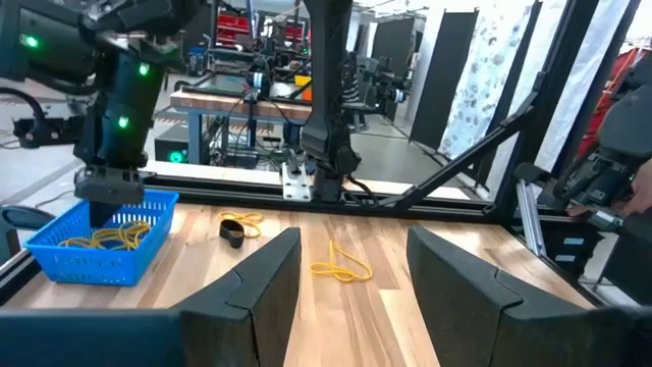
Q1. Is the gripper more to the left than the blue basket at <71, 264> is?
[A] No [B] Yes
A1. [A]

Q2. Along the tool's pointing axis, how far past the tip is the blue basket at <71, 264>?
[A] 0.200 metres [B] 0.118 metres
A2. [A]

